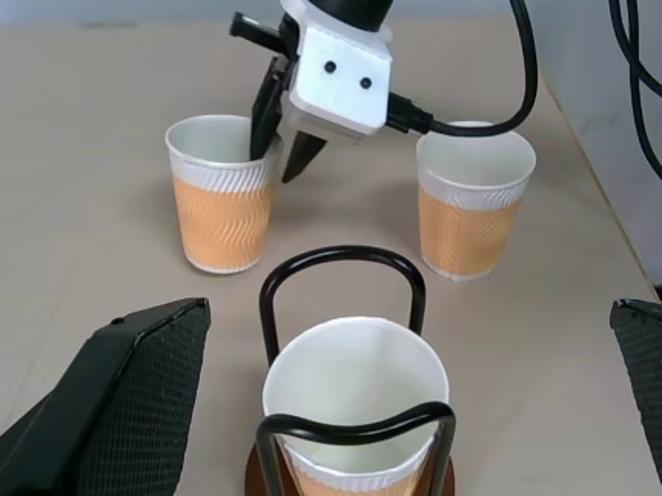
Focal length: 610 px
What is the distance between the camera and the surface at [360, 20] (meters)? 0.324 m
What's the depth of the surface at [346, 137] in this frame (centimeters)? 30.8 cm
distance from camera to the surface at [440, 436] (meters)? 0.216 m
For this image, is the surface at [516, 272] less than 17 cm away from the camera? nope
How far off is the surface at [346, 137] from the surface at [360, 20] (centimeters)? 6.7 cm
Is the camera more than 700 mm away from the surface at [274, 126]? nope
